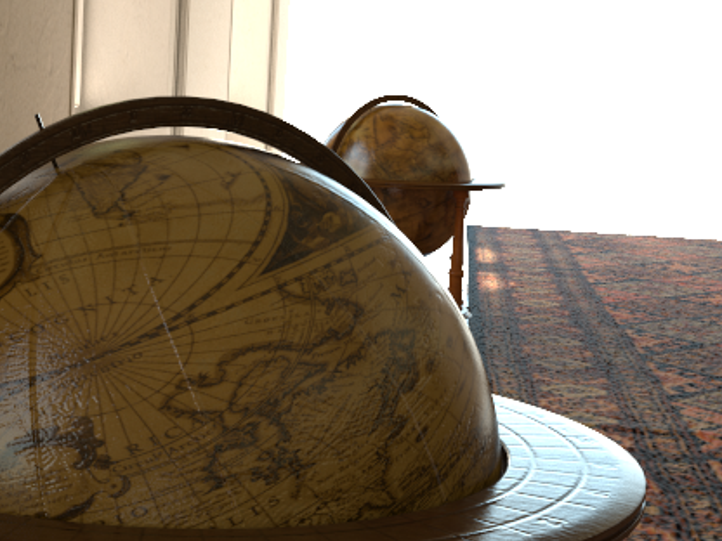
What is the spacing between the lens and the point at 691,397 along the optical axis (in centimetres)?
773

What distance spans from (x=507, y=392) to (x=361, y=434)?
5856 millimetres

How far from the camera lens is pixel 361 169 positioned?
8341mm

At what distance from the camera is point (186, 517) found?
167 cm

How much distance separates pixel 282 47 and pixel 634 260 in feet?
38.5

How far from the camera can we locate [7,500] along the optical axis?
168 cm

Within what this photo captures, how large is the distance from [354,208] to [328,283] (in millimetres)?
191

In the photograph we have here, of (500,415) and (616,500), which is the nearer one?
(616,500)

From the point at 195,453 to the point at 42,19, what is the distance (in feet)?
30.7

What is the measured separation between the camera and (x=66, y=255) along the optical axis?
1.77m

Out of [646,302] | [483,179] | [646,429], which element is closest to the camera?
[646,429]

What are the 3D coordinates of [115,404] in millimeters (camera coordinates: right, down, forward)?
(-270, 148, 1677)

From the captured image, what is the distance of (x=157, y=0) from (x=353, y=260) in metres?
14.3

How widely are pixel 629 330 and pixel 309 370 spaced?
833 cm

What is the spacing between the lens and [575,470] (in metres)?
2.03

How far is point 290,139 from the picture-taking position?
85.5 inches

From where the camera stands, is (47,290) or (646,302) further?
(646,302)

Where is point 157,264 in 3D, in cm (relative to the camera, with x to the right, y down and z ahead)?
(-23, -1, 176)

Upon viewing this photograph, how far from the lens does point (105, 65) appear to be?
15823 mm

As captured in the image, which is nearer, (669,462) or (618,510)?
(618,510)

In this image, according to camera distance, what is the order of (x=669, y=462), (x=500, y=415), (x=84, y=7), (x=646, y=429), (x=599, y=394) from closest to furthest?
(x=500, y=415) < (x=669, y=462) < (x=646, y=429) < (x=599, y=394) < (x=84, y=7)

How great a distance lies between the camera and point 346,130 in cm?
847

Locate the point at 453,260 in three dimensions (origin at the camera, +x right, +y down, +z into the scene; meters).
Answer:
(0.50, -0.05, 8.37)
